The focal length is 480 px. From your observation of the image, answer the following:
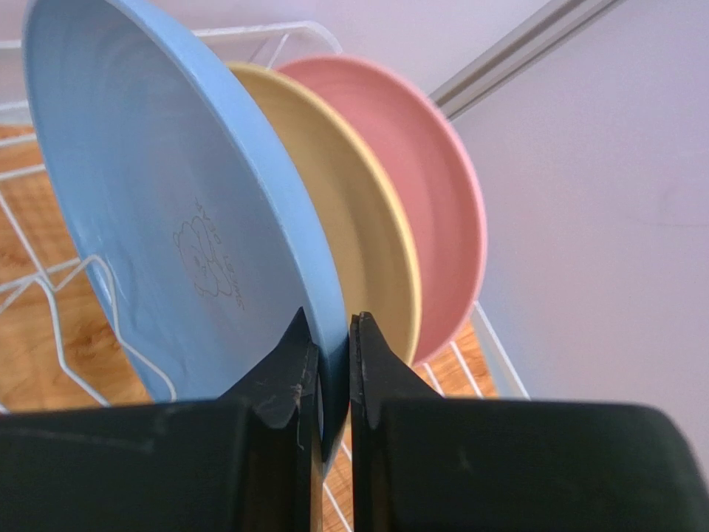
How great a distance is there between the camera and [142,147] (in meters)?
0.167

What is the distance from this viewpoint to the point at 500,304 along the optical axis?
0.546 metres

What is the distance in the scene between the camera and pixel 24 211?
291 mm

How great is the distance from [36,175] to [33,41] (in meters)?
0.175

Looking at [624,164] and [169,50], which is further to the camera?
[624,164]

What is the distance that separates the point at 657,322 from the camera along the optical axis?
445 mm

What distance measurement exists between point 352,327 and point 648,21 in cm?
44.1

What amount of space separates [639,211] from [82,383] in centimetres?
46.8

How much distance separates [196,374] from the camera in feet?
0.666

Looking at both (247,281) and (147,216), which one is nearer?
(247,281)

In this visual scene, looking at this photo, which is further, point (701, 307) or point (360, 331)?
point (701, 307)

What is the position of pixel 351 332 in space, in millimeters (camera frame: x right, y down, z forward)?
(-1, 16, 118)

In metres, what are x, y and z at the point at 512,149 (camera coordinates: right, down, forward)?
(0.167, -0.123, 0.509)

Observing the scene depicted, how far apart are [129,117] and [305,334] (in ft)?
0.346

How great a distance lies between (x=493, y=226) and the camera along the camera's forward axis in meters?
0.538

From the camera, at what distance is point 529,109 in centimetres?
48.9

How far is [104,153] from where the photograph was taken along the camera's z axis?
0.184m
